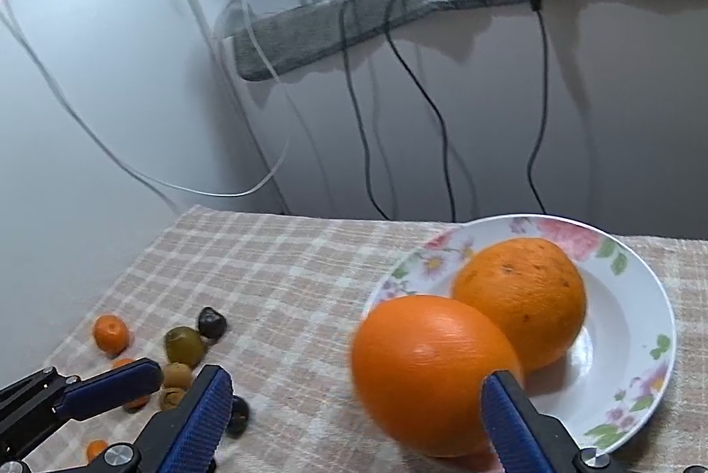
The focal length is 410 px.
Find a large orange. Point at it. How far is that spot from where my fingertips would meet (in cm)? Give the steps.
Where the fingertips would meet: at (356, 380), depth ≈ 12.9 cm
Large orange: at (421, 352), depth ≈ 14.3 cm
Ahead = object depth - fingertip depth = 14.3 - 12.9 = 1.4 cm
Right of the fingertips ≈ 2.3 cm
Down from the fingertips ≈ -0.6 cm
Total distance = √(ahead² + right² + down²) = √(1.4² + 2.3² + (-0.6)²) = 2.8 cm
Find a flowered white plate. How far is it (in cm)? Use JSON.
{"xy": [605, 391], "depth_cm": 16.8}
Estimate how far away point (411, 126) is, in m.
0.489
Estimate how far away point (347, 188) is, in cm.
61.0
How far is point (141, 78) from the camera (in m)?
0.442
